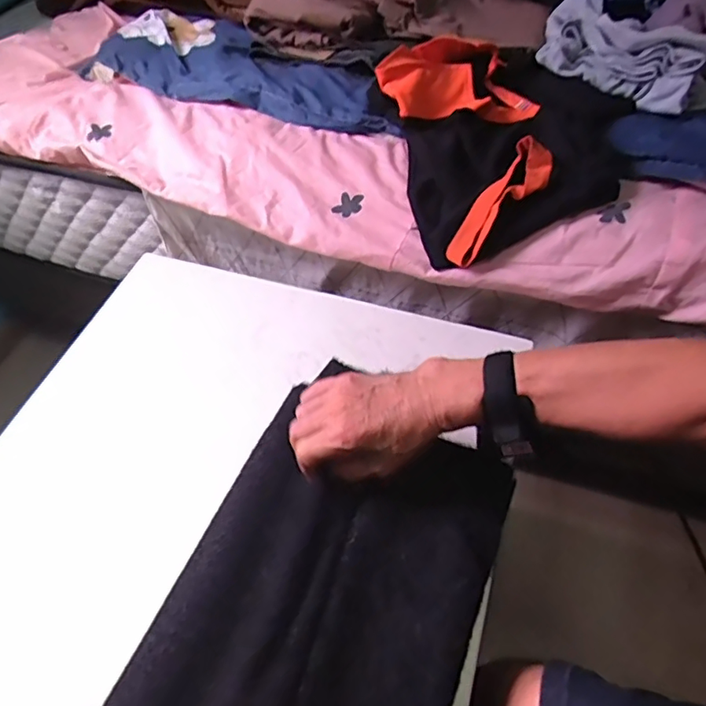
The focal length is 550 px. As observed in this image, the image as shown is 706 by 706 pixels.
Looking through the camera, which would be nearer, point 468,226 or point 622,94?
point 468,226

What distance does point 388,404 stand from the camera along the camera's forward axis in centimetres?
44.7

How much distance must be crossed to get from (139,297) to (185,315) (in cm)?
6.3

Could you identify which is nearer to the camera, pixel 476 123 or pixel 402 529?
pixel 402 529

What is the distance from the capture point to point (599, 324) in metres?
0.591

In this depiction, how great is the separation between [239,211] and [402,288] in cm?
20.7

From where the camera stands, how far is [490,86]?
2.198 ft

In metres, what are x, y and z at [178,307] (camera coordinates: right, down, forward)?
(-0.203, -0.054, 0.641)

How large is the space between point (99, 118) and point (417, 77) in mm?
406

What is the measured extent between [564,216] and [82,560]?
582 millimetres

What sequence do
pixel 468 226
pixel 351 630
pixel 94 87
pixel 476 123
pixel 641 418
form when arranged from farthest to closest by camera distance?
1. pixel 94 87
2. pixel 476 123
3. pixel 468 226
4. pixel 351 630
5. pixel 641 418

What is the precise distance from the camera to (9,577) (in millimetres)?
501

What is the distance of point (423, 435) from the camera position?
0.443 metres

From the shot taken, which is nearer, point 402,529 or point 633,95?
point 402,529

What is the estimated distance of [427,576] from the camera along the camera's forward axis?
44.3cm

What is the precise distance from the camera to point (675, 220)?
0.533 metres

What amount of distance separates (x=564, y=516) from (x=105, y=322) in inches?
29.22

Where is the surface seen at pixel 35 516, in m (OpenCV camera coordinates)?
(-0.307, 0.158, 0.533)

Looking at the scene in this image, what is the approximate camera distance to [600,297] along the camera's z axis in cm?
55.0

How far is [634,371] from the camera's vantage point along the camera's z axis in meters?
0.371

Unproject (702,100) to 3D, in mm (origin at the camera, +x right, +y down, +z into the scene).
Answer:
(428, -310, 673)

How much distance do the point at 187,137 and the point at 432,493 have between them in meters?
0.513

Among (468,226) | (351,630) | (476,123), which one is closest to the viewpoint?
(351,630)
